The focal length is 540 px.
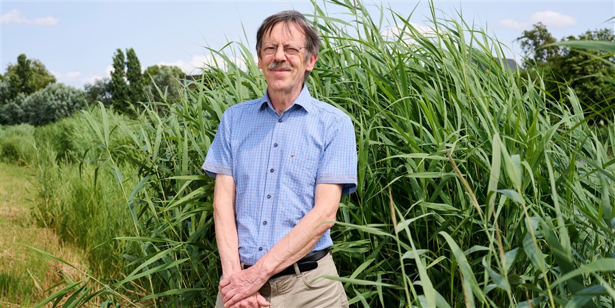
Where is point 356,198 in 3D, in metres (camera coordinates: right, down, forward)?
(0.22, 0.20, 2.46)

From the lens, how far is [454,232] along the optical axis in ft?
6.43

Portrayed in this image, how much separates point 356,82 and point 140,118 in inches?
56.7

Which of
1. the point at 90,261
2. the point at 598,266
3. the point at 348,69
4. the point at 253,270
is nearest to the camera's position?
the point at 598,266

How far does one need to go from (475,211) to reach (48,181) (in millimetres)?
5352

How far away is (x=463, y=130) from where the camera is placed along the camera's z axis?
2.56 m

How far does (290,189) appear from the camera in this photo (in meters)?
2.03

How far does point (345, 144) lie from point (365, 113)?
61 centimetres

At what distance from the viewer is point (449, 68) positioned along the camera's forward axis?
2621 millimetres

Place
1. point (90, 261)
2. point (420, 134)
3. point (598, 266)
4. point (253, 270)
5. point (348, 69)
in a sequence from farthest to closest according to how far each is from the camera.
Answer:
point (90, 261)
point (348, 69)
point (420, 134)
point (253, 270)
point (598, 266)

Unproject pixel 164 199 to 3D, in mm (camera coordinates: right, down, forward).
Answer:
(-755, 240, 2854)

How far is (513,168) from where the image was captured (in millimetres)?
1190

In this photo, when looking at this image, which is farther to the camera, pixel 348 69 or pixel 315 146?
pixel 348 69

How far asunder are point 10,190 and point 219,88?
7.17 m

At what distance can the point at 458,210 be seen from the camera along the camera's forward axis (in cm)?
221

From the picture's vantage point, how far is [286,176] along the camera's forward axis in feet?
6.69

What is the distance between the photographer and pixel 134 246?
3.99 metres

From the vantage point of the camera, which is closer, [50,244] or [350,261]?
[350,261]

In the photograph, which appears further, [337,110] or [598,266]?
[337,110]

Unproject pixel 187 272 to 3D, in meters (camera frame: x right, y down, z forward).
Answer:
(-0.61, 0.60, 2.74)

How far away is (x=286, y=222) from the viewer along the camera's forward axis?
201 centimetres

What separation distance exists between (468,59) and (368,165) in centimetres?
113

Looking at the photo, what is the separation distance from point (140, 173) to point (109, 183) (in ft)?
9.83
